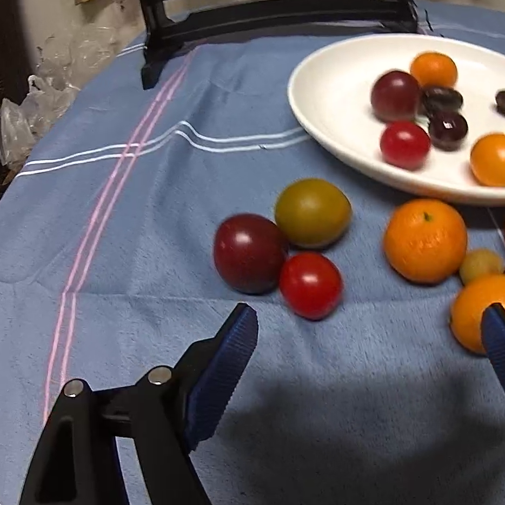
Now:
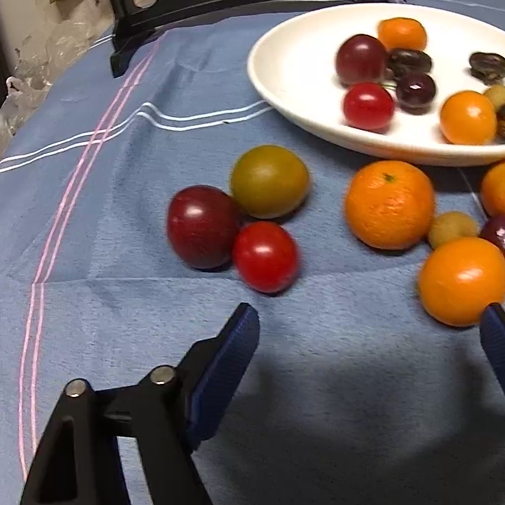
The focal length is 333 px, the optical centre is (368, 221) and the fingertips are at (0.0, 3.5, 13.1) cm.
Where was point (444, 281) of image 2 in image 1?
[473, 312]
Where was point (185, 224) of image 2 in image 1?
[234, 250]
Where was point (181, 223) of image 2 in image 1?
[229, 249]
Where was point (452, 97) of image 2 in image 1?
[483, 139]
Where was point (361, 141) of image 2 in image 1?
[399, 180]
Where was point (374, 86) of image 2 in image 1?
[411, 124]
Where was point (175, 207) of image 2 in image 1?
[223, 233]
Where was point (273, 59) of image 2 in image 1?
[310, 88]
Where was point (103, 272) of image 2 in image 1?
[144, 289]
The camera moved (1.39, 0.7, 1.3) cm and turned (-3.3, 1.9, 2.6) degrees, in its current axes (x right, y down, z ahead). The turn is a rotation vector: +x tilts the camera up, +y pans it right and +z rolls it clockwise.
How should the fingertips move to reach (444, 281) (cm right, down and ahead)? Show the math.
In image 1: (473, 312)
Lens distortion: too large to triangulate
Depth ≈ 12.4 cm
Right of the camera = (x − centre x) × depth / focal length = (444 − 368) × 12.4 / 333 = 2.8 cm
Down from the camera = (y − centre y) × depth / focal length = (281 − 221) × 12.4 / 333 = 2.2 cm
Offset = (right, down, depth) − fingertips = (2.8, 2.2, 12.4) − (0.0, 3.5, 13.1) = (2.8, -1.3, -0.7) cm
If I closed now, would that point be between the fingertips? maybe
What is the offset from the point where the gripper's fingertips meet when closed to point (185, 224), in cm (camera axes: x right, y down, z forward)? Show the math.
In image 1: (234, 250)
Lens distortion: too large to triangulate
Depth ≈ 12.8 cm
Right of the camera ≈ -7.9 cm
Down from the camera ≈ 0.1 cm
Offset = (right, down, depth) − fingertips = (-7.9, 0.1, 12.8) − (0.0, 3.5, 13.1) = (-7.9, -3.4, -0.3) cm
If I closed now, would that point be between the fingertips? no
